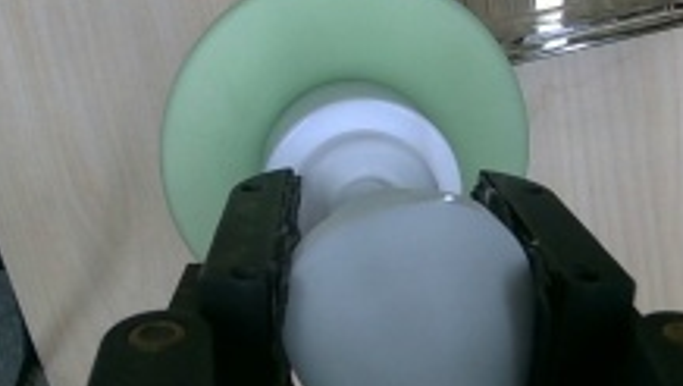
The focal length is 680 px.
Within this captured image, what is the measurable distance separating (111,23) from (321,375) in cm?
27.6

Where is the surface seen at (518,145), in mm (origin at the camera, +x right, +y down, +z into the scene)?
(48, -13, 185)

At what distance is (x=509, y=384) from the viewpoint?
0.08 metres

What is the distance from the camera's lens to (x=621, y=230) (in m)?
0.37

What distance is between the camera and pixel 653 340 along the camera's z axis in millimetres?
73

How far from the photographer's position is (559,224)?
0.09 metres

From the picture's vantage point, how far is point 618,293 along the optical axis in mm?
78

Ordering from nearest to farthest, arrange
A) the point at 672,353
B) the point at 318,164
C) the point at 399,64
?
the point at 672,353, the point at 318,164, the point at 399,64

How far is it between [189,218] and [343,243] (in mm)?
104

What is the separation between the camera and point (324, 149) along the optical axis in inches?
5.43

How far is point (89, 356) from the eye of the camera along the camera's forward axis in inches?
14.27

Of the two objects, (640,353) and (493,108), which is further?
(493,108)

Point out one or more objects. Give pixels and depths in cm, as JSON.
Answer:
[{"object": "green bottle shoulder", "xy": [214, 123], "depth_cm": 17.4}]

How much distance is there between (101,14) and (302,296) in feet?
0.90

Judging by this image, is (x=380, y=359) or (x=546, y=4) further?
(x=546, y=4)

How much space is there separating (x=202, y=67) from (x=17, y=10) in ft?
0.63

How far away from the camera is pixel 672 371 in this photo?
0.07 meters

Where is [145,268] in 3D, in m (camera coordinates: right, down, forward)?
(-0.102, 0.039, 0.353)
